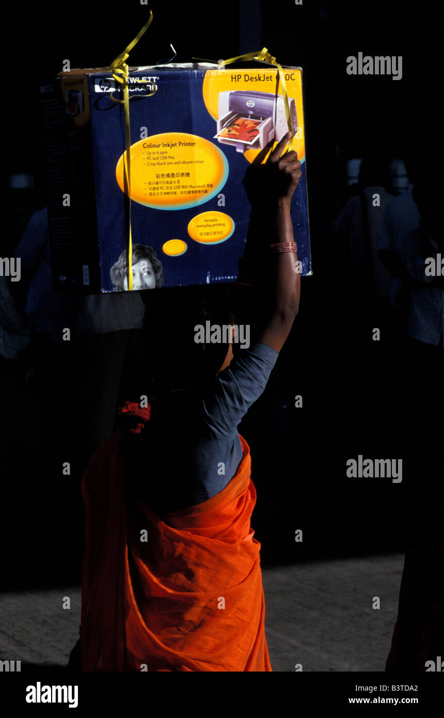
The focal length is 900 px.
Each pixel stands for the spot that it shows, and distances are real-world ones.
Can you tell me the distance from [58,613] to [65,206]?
2.41 m

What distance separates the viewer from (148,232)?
2.27m

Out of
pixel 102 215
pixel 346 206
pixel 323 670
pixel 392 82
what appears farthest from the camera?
pixel 392 82

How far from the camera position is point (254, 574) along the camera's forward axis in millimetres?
2521

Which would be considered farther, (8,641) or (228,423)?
(8,641)

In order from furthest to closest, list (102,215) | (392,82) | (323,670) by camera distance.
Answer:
(392,82) → (323,670) → (102,215)

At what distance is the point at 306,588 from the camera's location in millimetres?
4449

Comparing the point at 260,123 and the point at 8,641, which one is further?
the point at 8,641

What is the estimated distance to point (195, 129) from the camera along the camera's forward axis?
2260 millimetres

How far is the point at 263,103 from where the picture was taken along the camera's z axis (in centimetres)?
229

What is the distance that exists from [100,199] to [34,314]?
281cm

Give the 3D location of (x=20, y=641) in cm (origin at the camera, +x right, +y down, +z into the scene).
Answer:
(-87, 122, 392)

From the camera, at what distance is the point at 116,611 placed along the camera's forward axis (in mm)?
2471

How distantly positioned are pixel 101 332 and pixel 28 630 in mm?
1595

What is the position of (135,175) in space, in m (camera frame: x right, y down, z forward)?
(-0.22, -0.45, 2.24)

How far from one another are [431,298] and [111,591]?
366cm

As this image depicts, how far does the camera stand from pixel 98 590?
102 inches

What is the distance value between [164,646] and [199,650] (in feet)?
0.31

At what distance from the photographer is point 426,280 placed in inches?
222

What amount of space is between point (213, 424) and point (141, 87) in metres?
0.85

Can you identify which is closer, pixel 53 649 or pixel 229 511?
pixel 229 511

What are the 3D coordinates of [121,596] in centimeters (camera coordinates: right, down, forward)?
(-27, 65, 246)

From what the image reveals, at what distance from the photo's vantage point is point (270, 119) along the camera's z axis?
2307 mm
